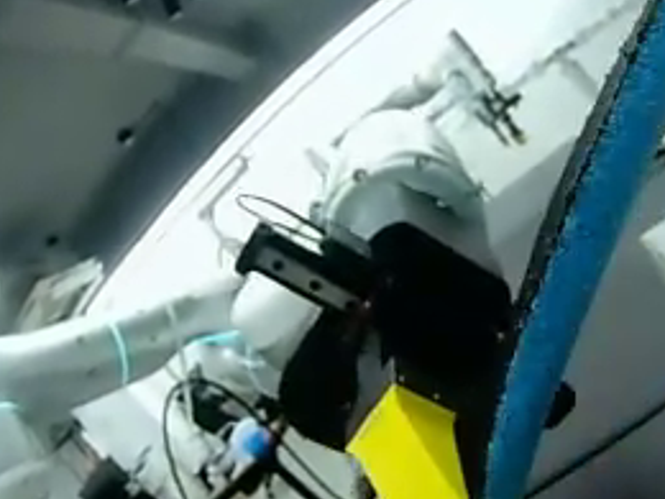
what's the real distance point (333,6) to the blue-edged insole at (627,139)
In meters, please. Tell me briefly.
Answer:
Straight line: 4.96 meters.
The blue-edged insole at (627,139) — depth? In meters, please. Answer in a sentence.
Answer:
I'd say 0.06 meters.
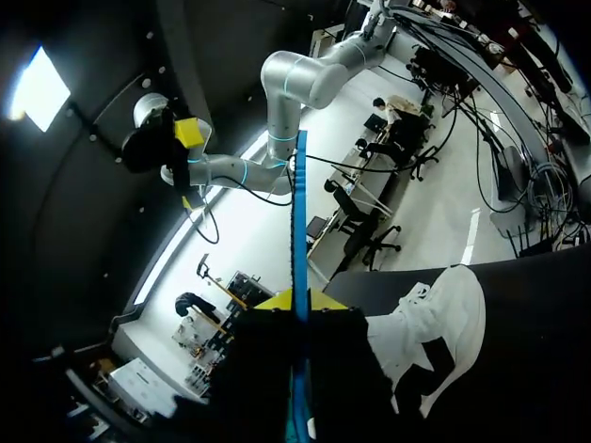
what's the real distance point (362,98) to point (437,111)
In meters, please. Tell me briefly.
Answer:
Straight line: 1.77 meters.
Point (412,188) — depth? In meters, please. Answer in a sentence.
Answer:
I'd say 2.56 meters.
